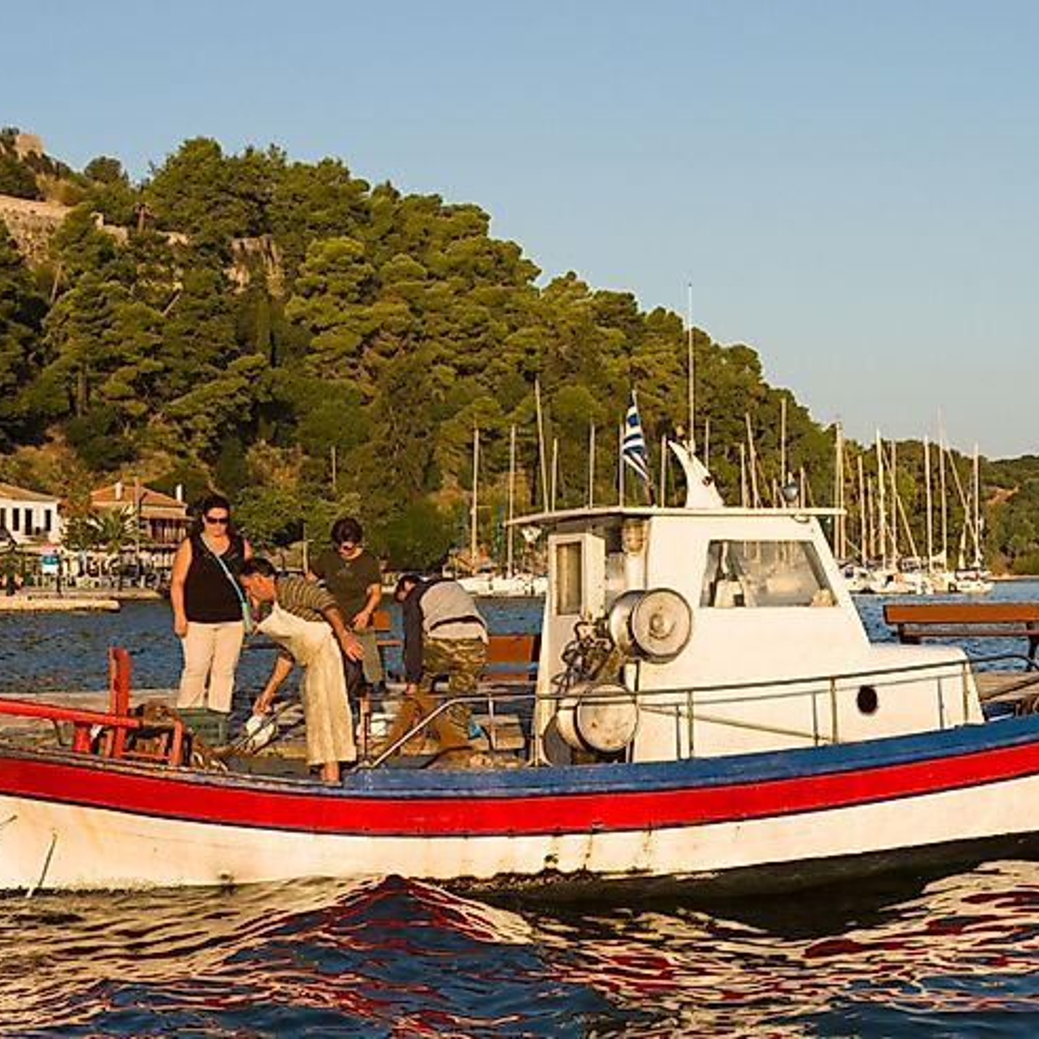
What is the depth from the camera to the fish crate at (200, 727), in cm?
1404.7
